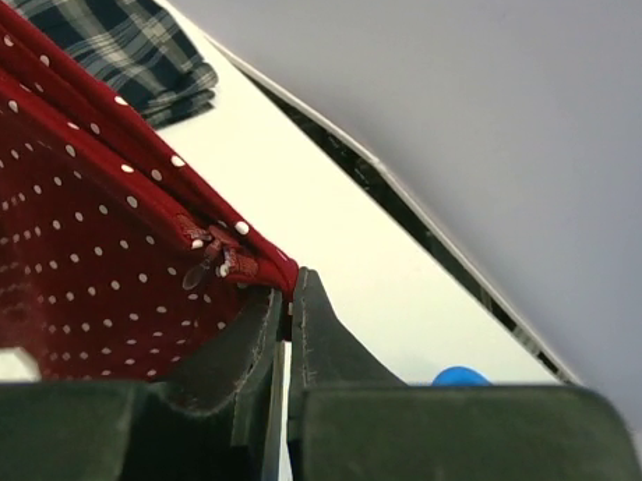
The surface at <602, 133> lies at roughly 65.6 centimetres from the camera.
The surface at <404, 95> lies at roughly 79.9 centimetres from the camera.
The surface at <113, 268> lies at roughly 17.8 centimetres from the camera.
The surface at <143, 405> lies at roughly 3.4 centimetres from the camera.
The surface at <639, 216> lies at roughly 68.0 centimetres from the camera.
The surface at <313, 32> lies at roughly 83.1 centimetres from the camera.
